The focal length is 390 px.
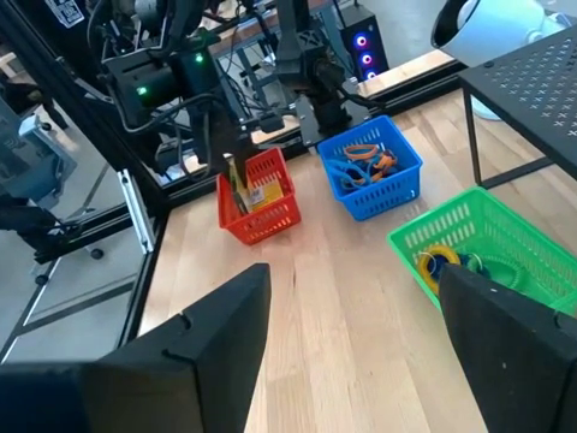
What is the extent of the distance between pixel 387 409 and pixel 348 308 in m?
0.117

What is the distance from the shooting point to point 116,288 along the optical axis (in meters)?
2.252

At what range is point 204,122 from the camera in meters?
0.514

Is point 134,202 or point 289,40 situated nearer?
point 289,40

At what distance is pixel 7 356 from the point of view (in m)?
2.202

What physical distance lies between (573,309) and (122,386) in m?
0.384

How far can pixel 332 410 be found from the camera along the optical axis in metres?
0.348

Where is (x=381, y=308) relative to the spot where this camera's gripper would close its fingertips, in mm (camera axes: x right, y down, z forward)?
(78, 79, 296)

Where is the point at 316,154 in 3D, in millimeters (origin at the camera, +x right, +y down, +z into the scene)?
(51, -109, 685)

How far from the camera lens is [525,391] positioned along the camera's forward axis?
0.067 m

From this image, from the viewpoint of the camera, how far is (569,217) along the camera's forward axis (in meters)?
0.380

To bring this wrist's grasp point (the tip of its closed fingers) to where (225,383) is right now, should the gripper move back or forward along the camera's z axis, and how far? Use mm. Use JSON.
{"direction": "back", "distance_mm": 36}

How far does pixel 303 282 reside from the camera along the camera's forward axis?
47.9 cm

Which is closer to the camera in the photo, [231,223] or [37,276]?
[231,223]

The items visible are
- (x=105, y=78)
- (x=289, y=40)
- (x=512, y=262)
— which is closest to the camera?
(x=512, y=262)

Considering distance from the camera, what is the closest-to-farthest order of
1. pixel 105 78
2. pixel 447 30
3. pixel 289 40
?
1. pixel 105 78
2. pixel 447 30
3. pixel 289 40

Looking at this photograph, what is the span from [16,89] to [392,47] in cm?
414.4

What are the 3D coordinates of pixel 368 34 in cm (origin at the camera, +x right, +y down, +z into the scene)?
(49.7, -113.1, 237.4)

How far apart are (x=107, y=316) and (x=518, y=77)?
2.180 m

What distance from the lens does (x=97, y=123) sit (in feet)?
2.147

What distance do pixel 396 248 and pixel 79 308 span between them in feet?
7.538

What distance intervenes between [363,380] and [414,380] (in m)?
0.046

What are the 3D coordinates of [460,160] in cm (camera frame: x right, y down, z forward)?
(23.6, -7.7, 51.5)

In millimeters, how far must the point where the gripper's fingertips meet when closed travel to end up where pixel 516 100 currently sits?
286

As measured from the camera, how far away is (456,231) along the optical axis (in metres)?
0.407

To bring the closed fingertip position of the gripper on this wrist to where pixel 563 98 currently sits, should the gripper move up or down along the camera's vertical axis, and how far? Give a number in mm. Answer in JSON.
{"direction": "up", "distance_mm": 111}

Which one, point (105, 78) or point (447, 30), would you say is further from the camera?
point (447, 30)
